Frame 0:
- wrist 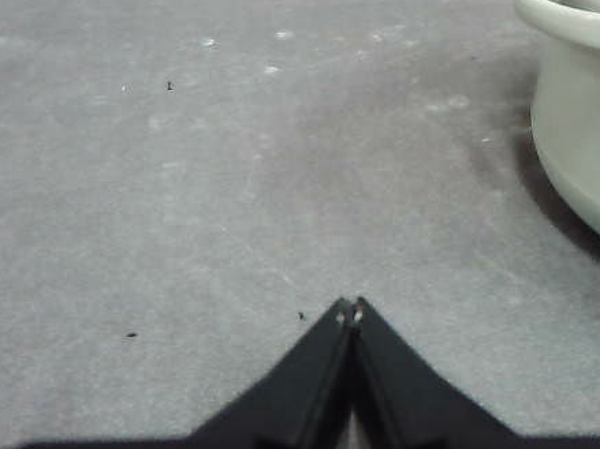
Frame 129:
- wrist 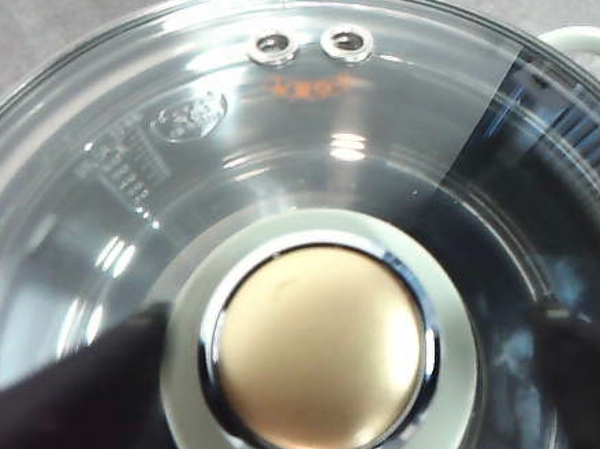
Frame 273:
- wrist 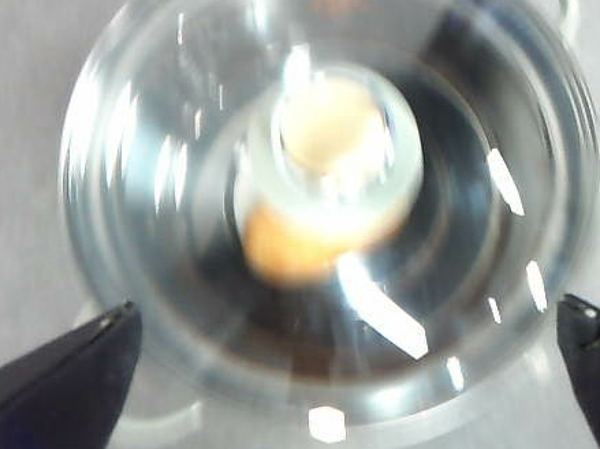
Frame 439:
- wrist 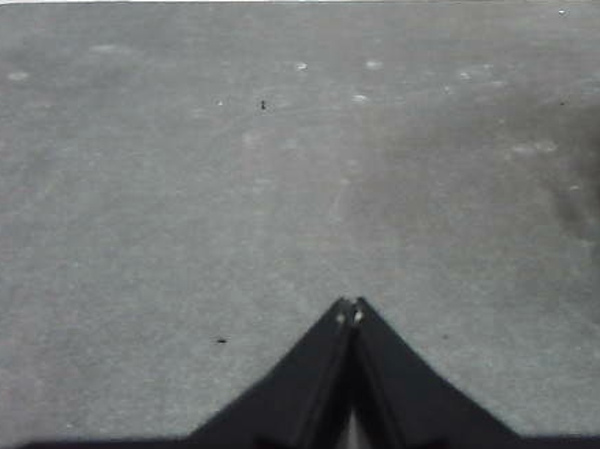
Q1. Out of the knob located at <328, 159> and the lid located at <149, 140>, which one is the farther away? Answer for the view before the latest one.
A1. Probably the lid.

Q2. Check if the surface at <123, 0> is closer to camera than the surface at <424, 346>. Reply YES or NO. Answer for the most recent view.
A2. NO

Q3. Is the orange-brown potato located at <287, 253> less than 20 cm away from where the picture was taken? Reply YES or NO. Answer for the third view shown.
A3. NO

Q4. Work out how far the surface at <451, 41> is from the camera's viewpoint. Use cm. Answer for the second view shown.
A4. The camera is 19.9 cm from the surface at <451, 41>.

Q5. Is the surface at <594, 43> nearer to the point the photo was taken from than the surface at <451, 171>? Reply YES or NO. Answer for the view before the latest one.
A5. NO

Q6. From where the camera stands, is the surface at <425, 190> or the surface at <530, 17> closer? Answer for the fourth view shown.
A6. Pretty sure it's the surface at <425, 190>.

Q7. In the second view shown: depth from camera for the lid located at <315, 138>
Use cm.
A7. Close to 21.8 cm.

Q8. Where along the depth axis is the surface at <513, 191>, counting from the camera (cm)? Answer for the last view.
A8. Roughly 37.6 cm from the viewpoint.

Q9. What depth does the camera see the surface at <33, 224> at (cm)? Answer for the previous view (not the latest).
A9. Around 44.1 cm.

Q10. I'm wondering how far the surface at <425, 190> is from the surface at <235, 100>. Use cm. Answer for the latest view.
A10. Approximately 19.1 cm.

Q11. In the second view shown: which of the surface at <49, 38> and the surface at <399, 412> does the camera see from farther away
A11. The surface at <49, 38> is further away.

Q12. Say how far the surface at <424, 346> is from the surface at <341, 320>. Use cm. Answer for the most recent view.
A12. It's about 17.1 cm.

